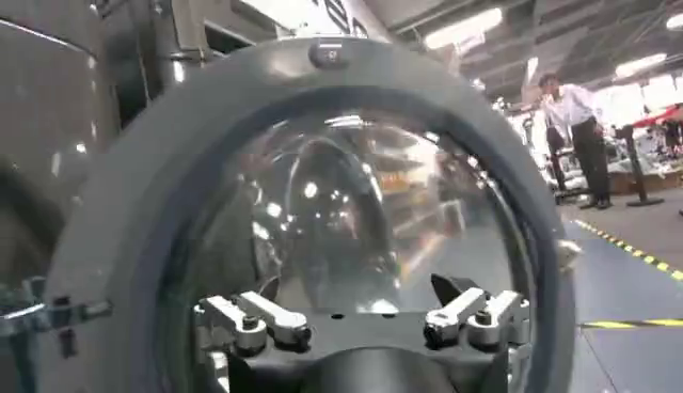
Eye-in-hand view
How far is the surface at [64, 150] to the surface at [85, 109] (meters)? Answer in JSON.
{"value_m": 0.053}
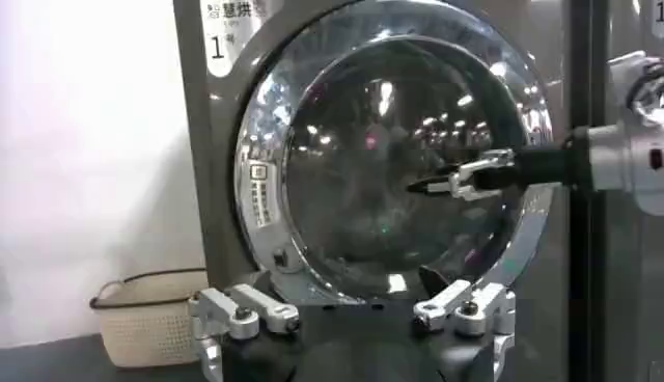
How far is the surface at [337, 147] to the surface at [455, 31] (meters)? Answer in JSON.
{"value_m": 0.255}
